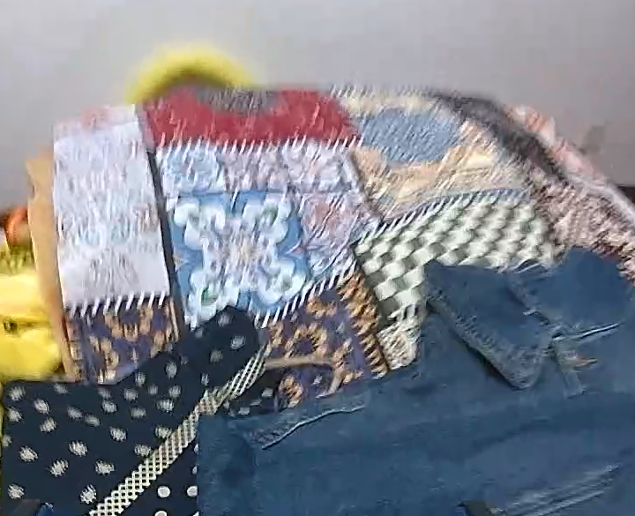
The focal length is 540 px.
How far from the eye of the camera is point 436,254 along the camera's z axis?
45.5 cm

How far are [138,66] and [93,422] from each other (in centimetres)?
111.7

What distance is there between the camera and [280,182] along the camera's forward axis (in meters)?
0.548

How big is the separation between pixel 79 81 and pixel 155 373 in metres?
1.075

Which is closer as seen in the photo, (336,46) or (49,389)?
(49,389)

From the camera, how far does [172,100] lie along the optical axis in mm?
625

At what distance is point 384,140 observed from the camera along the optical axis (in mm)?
623

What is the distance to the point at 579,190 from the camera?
0.648 m

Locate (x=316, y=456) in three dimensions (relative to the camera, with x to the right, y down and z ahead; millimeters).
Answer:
(0, 108, 284)

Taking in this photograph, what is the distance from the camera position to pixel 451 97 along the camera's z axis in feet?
2.444

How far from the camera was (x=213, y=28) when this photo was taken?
48.39 inches

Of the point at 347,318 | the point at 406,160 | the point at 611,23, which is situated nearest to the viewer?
the point at 347,318

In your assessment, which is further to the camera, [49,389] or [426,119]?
[426,119]

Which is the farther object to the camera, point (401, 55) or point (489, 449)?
point (401, 55)

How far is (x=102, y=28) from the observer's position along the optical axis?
1155mm

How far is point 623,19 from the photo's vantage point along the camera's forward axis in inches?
54.76

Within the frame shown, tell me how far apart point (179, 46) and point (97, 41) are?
0.656 feet

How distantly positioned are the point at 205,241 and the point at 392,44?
1063 mm

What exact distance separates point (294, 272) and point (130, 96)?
975mm

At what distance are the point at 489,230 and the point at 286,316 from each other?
202 mm

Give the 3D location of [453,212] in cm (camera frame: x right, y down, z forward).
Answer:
(12.7, -4.5, 49.4)

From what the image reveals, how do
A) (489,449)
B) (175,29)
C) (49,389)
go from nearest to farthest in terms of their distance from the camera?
(489,449) < (49,389) < (175,29)

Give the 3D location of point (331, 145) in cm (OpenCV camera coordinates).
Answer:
(1.7, -12.8, 60.6)
